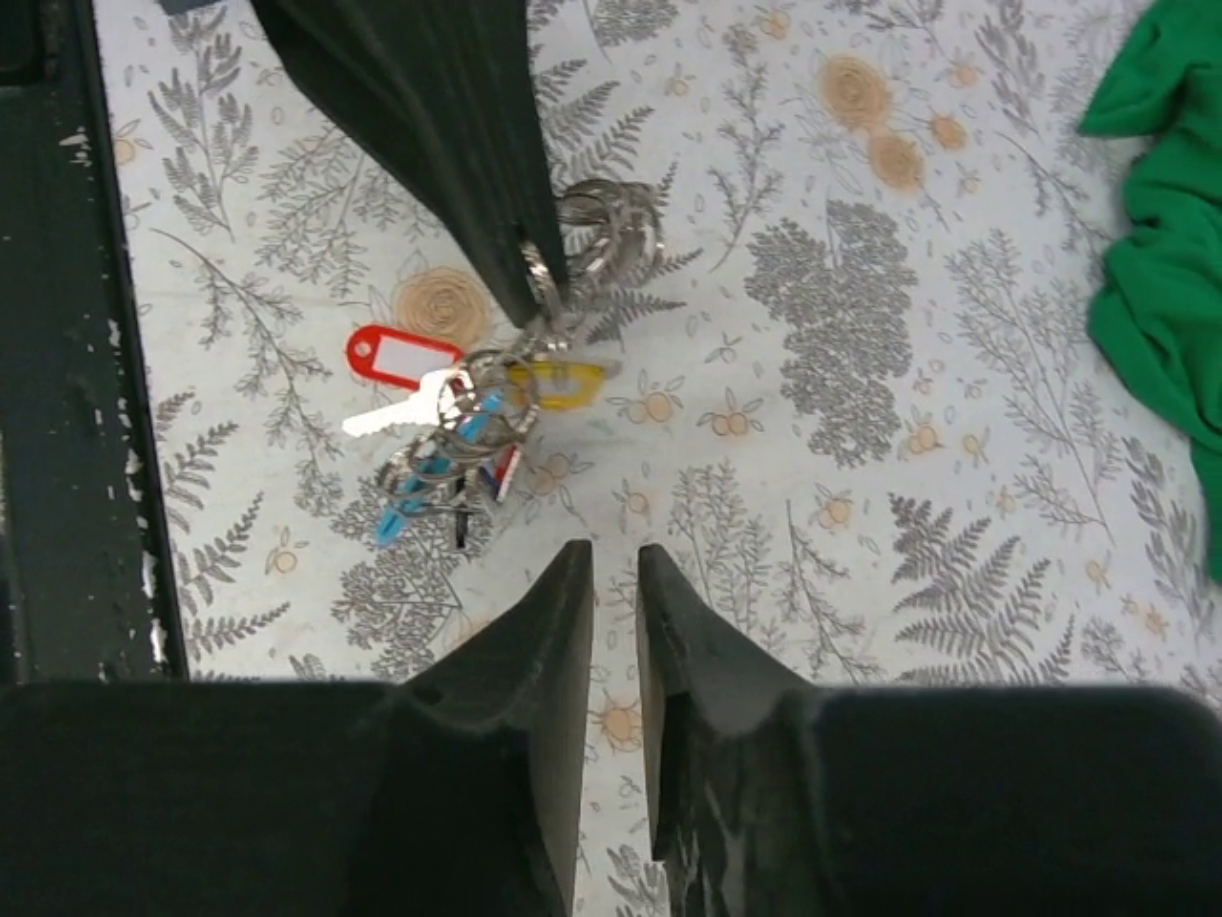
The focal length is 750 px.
Is the red tag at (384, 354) less than 1cm wide? Write 1 for yes and 0 for no.
=> 0
Measured against the red tag, does the green cloth at (1156, 310) sit left or right in the frame?
=> Right.
